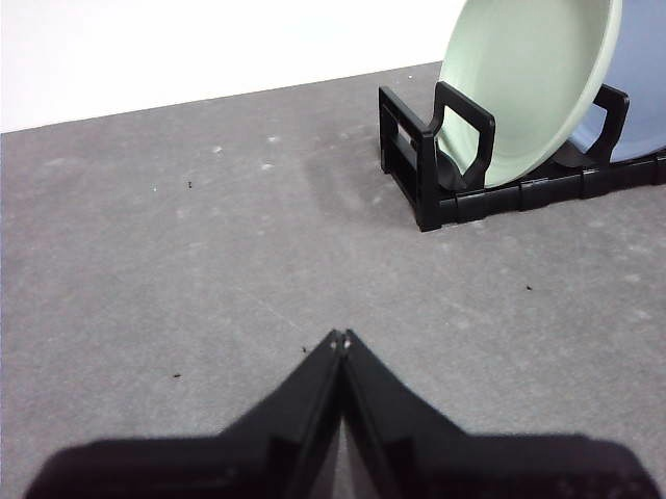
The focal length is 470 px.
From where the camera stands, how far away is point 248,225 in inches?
15.41

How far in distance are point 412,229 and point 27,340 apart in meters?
0.273

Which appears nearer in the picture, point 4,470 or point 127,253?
point 4,470

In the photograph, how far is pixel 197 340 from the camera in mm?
288

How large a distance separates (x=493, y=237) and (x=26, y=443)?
31.1 cm

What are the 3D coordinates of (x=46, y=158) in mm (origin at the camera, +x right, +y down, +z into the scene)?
(-343, -107, 553)

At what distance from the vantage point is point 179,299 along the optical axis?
32.1cm

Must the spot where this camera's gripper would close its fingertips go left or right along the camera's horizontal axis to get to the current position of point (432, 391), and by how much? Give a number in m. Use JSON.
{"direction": "right", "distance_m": 0.047}

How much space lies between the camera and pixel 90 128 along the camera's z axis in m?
0.627

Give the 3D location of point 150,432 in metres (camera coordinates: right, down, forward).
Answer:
(-0.096, 0.092, 0.239)

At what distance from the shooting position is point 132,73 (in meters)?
0.649

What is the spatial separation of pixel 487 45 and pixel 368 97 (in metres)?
0.230

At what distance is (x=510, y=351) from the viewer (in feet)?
0.850

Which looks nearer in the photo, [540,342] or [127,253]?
[540,342]

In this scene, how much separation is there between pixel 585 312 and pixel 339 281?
15.1 centimetres

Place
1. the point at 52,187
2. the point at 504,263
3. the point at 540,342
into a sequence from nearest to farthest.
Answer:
the point at 540,342, the point at 504,263, the point at 52,187

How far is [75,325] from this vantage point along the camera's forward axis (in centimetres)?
30.9

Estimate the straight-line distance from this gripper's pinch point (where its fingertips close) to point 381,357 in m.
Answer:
0.138

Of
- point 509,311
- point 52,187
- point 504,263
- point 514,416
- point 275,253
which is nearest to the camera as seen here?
point 514,416

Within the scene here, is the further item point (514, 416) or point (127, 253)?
point (127, 253)

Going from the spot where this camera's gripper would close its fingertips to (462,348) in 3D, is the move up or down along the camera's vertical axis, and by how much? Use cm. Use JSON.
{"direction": "down", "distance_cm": 2.8}

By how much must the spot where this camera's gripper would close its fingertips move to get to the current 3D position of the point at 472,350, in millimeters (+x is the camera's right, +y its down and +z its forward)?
(73, 29, 130)

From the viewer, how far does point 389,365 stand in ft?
0.850

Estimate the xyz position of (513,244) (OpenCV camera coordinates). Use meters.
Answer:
(0.123, -0.004, 0.336)

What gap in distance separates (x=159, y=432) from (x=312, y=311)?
109 mm

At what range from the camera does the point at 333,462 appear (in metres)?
0.113

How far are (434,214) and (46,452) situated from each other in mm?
280
